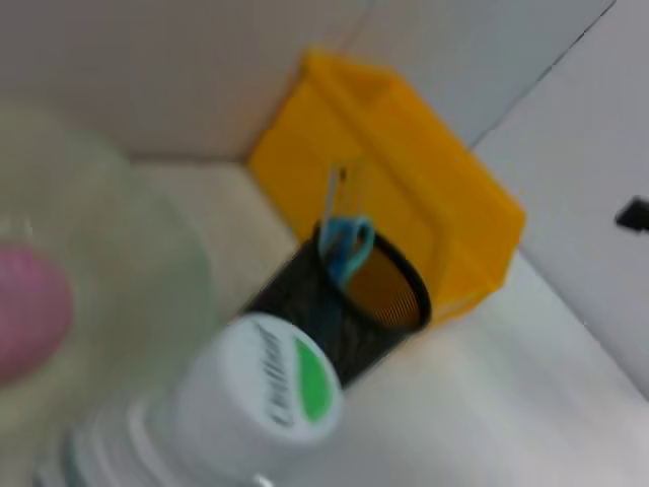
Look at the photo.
**Question:** How much distance separates the camera from the spot at pixel (451, 448) (inches)? No need to be exact.
**Answer:** 18 in

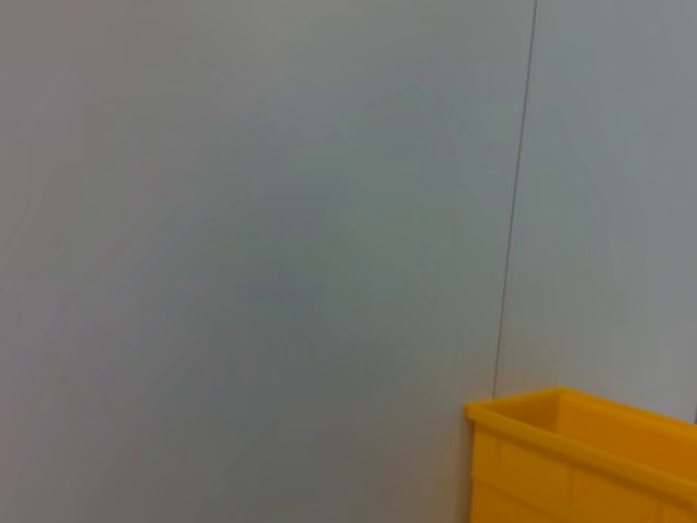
**Question:** How much distance separates the camera from the yellow trash can at (589, 458) (inches)? No need to be exact.
**Answer:** 18 in

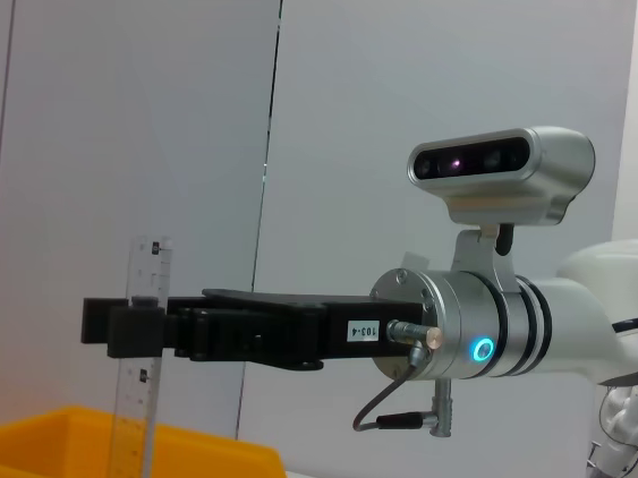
**Question:** How much distance separates the camera from the spot at pixel (190, 49) (inches)? No need to be exact.
**Answer:** 27 in

